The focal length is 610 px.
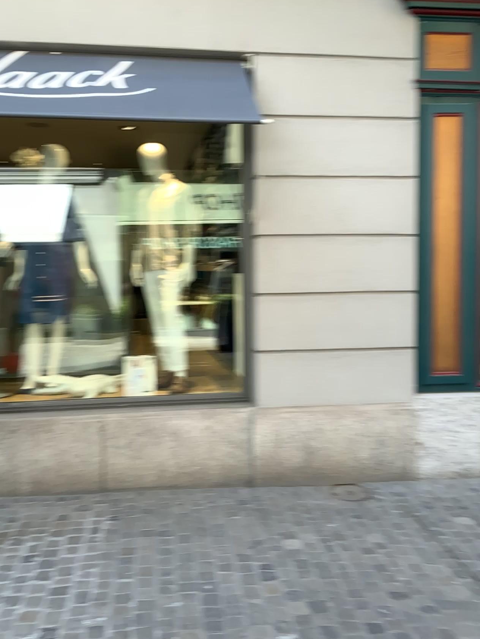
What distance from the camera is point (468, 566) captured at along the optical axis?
10.5ft

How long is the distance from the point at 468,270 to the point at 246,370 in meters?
1.75

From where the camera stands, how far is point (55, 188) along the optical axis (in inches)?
177

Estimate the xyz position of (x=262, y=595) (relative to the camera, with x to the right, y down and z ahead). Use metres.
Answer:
(0.11, 1.30, 2.91)

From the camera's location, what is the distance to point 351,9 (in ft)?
13.5

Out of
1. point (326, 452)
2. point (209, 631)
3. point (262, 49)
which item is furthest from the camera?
point (326, 452)

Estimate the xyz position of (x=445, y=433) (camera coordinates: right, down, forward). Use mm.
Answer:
(1492, 825, 4440)

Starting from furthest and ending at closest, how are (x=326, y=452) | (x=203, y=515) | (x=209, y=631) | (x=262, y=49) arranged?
(x=326, y=452), (x=262, y=49), (x=203, y=515), (x=209, y=631)

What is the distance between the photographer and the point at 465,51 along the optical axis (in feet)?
13.9

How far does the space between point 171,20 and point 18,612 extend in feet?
11.5

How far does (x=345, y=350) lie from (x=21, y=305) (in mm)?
2360

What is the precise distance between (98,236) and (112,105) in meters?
1.31

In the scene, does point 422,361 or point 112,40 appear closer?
point 112,40

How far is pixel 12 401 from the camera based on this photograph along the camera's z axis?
413cm

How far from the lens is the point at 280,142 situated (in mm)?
4131

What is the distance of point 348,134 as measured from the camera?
4.18 m

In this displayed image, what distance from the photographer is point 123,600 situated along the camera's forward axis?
9.34ft

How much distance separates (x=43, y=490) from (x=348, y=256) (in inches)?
103

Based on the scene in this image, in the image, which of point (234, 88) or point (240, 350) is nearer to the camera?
point (234, 88)

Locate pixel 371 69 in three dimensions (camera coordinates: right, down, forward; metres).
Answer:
(0.91, -1.73, 4.16)

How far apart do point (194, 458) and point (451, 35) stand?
347 cm

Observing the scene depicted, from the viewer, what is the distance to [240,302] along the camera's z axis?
170 inches
